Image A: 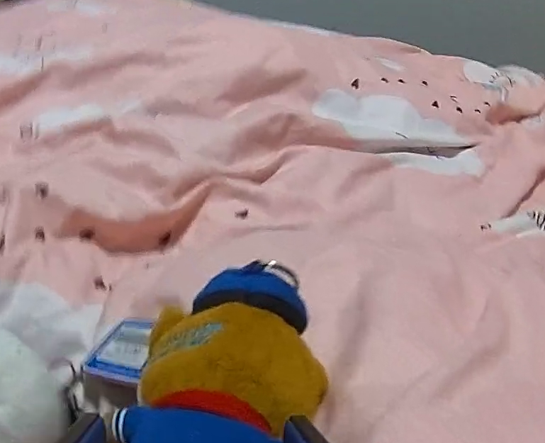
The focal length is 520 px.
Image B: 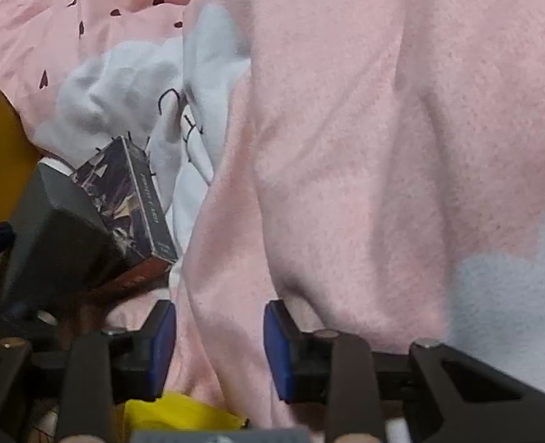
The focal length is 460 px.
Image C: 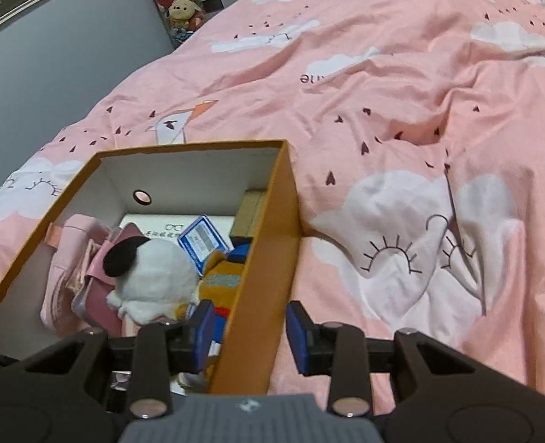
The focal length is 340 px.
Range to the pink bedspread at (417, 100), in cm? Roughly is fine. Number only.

38

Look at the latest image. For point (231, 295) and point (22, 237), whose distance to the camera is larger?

point (22, 237)

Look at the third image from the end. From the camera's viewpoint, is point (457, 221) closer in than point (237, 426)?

No.

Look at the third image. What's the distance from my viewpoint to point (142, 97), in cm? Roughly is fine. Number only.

57

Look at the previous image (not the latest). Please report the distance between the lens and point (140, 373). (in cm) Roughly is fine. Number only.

9

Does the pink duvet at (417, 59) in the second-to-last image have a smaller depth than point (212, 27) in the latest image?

Yes.

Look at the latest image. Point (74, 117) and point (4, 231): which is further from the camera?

point (74, 117)

